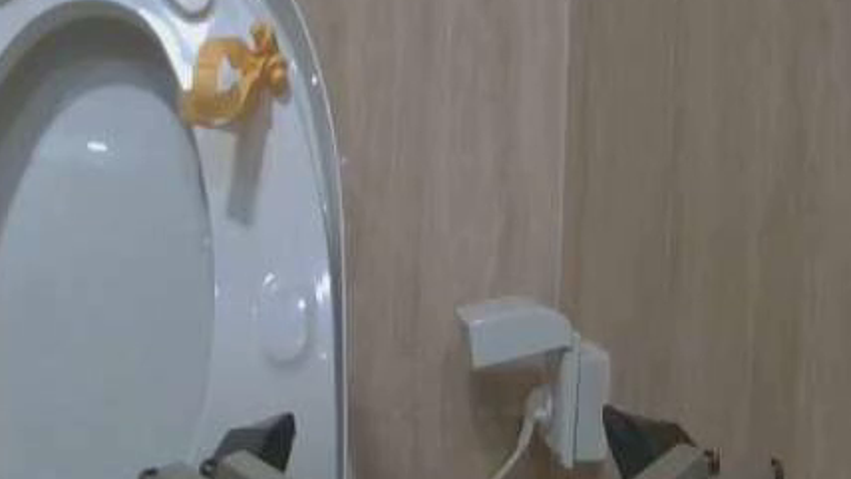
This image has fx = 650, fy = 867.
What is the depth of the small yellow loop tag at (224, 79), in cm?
43.1
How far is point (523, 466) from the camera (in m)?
0.753
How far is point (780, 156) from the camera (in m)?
0.487
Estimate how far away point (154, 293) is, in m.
0.478
